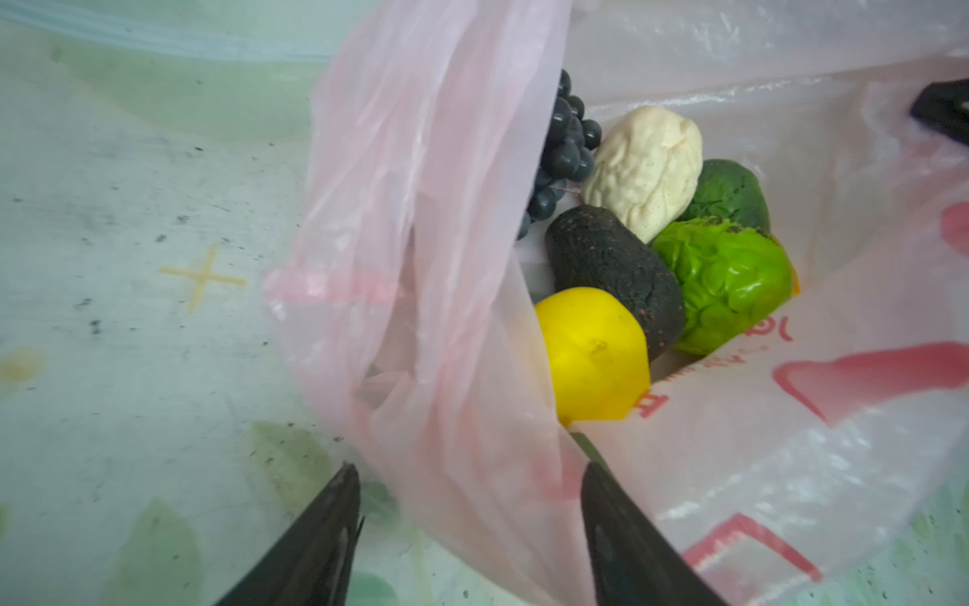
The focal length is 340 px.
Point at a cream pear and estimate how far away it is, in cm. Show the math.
Pixel: (647, 167)
Opposite edges: (604, 139), (692, 198)
Size in the image = √((692 - 604)² + (198 - 139)²) = 106 px
True size ≈ 5.8 cm
Distance = focal length · true size / size in the image = 340 · 5.8 / 106 = 18.6 cm
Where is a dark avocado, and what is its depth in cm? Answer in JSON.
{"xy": [614, 272], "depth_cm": 16.0}
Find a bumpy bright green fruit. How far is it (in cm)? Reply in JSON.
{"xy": [723, 283], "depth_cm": 16.2}
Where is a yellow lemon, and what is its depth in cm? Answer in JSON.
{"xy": [592, 357], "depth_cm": 13.1}
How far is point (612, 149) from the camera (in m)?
0.196
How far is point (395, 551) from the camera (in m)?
0.145
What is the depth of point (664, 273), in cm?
16.3
